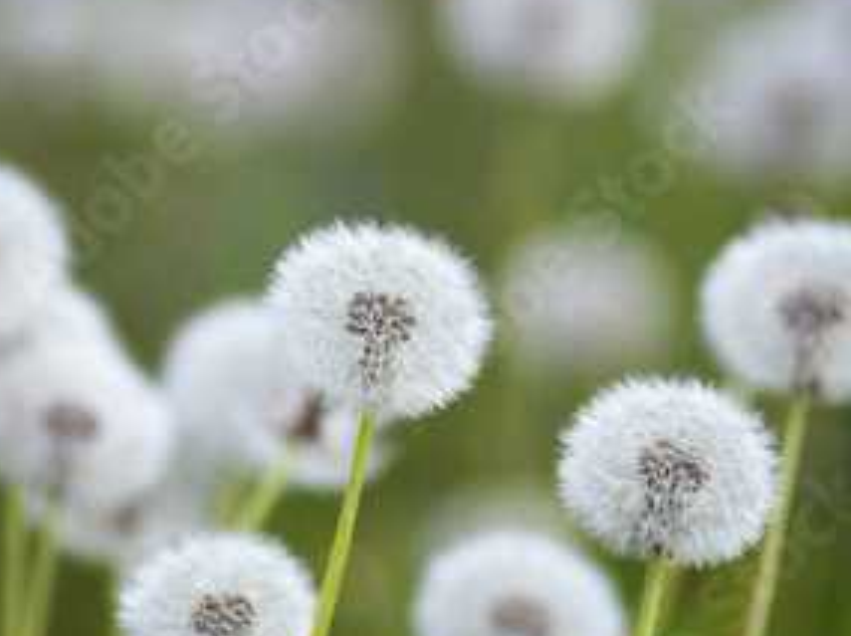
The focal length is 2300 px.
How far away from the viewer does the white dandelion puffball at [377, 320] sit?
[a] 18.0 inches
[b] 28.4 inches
a
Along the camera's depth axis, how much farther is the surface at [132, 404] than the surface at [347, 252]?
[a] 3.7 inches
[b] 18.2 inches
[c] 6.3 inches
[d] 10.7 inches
a
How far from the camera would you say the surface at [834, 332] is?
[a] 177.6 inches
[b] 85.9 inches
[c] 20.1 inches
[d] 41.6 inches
c
